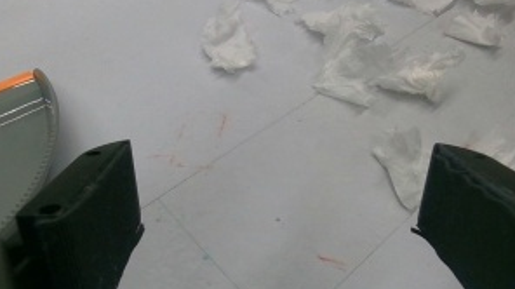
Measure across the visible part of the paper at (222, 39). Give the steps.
Actual size ≈ 3.4 cm
Edge pixels: (202, 48), (246, 31)
Size in pixels = √((246 - 202)² + (48 - 31)²) = 47 px
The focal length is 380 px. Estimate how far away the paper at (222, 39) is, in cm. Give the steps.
Depth = focal length · actual size / size in pixels = 380 · 3.4 / 47 = 27.5 cm
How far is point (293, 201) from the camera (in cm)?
19.4
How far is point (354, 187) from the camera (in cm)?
19.9
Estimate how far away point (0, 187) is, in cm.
19.7
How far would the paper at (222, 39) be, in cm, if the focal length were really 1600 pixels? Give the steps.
Depth = focal length · actual size / size in pixels = 1600 · 3.4 / 47 = 115.7 cm
